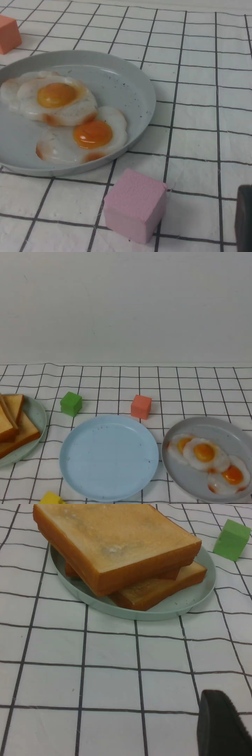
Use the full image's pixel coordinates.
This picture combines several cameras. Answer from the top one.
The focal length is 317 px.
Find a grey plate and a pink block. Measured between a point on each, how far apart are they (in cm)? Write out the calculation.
Grey plate: at (133, 87), depth ≈ 36.8 cm
Pink block: at (135, 205), depth ≈ 22.1 cm
Difference across the image ≈ 10.3 cm
Depth difference = 36.8 - 22.1 = 14.7 cm
Distance = √(difference across the image² + depth difference²) = √(10.3² + 14.7²) = 17.9 cm
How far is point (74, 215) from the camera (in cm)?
25.2
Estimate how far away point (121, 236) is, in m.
0.240
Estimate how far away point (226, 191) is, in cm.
27.1
